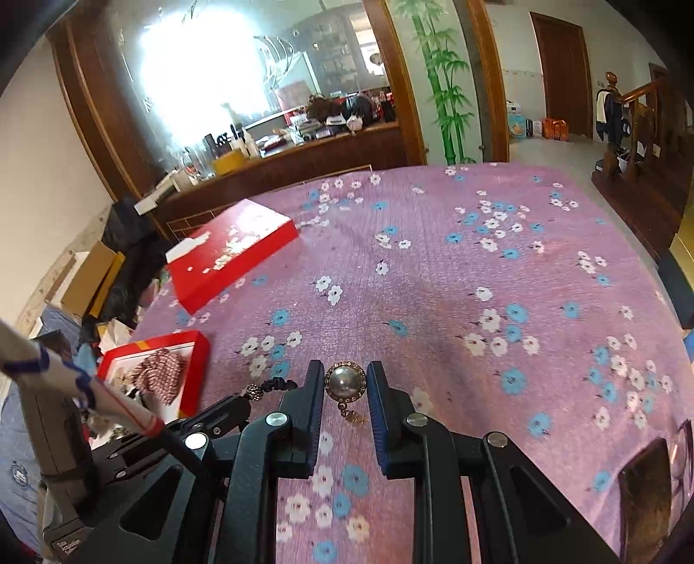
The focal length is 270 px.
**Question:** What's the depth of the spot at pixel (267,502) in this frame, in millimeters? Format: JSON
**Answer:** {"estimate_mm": 48}

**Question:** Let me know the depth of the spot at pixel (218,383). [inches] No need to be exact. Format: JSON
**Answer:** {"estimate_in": 11}

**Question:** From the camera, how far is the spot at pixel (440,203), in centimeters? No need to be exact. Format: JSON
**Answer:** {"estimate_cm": 41}

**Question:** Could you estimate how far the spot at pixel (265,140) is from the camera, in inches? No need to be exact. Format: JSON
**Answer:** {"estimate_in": 30}

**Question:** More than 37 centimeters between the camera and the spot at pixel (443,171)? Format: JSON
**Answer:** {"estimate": true}

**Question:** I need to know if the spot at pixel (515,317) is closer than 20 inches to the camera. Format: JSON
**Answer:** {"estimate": true}

